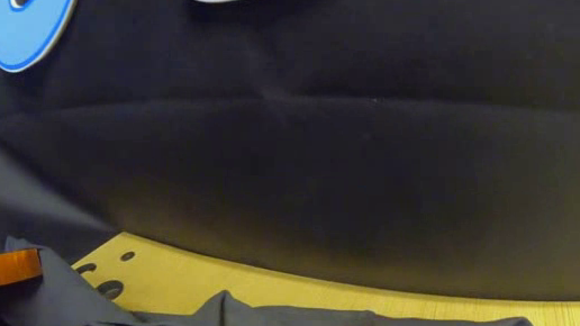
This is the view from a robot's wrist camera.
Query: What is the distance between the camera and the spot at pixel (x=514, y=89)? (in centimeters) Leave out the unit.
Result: 16.0
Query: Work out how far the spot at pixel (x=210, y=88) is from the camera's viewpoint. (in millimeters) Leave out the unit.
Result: 252
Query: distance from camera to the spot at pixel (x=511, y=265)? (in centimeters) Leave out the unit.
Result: 24.9
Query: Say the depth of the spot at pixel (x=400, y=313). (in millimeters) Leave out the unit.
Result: 331
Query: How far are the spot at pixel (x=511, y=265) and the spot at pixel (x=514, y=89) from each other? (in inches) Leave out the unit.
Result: 7.3
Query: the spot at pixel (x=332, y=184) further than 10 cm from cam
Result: yes
